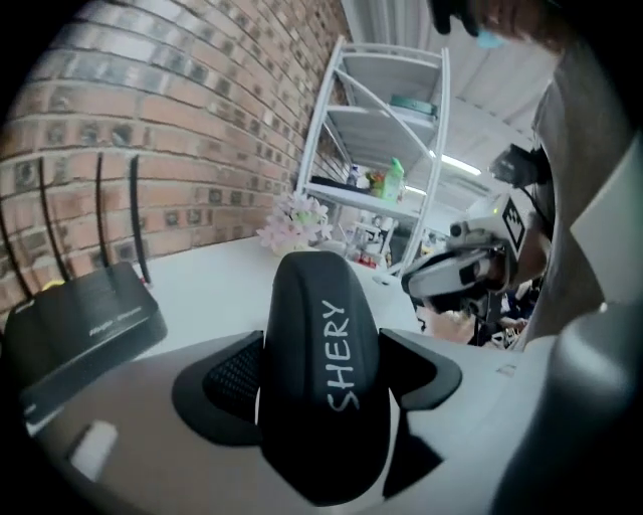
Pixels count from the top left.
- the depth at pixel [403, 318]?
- 0.303 m
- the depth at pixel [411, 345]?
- 0.075 m
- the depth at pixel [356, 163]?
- 1.274 m
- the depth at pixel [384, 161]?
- 1.024 m
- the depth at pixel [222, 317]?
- 0.195 m
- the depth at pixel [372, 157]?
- 1.031 m
